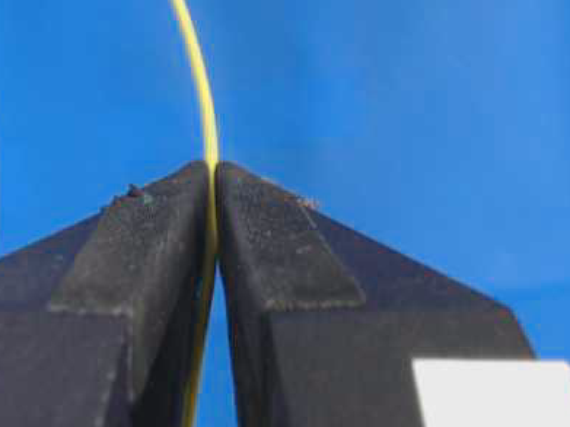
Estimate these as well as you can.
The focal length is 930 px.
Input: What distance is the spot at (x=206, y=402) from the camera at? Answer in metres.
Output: I'd say 0.262 m.
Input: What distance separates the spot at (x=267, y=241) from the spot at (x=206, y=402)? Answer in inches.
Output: The distance is about 6.5 in.
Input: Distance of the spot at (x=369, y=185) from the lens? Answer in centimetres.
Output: Depth: 27.5 cm.
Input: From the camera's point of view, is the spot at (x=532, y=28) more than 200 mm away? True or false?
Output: true
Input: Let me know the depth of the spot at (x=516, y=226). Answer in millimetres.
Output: Depth: 287 mm.
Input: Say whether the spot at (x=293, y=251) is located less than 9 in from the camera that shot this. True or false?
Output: true
